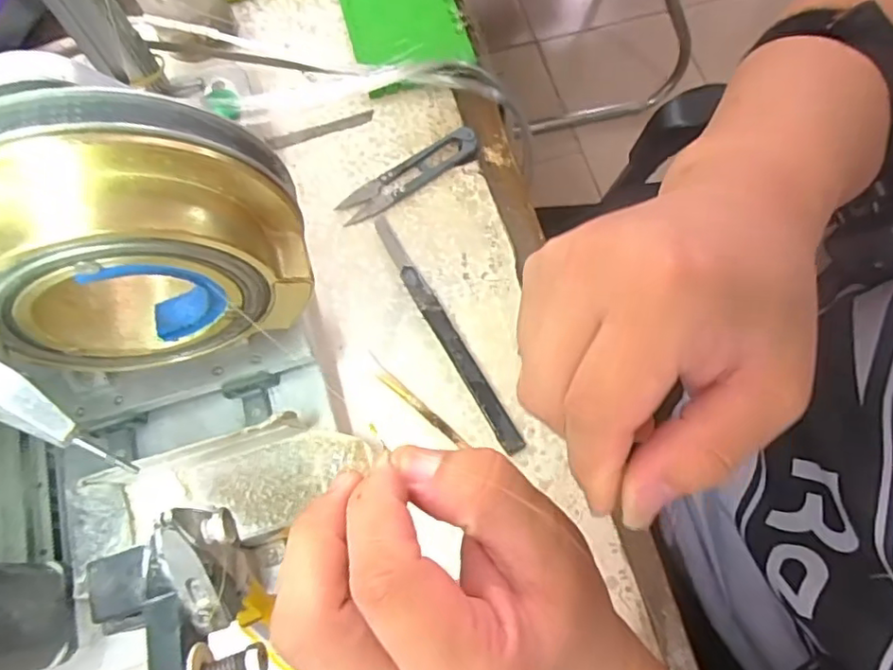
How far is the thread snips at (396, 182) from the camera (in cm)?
39.0
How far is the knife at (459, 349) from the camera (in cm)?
35.3
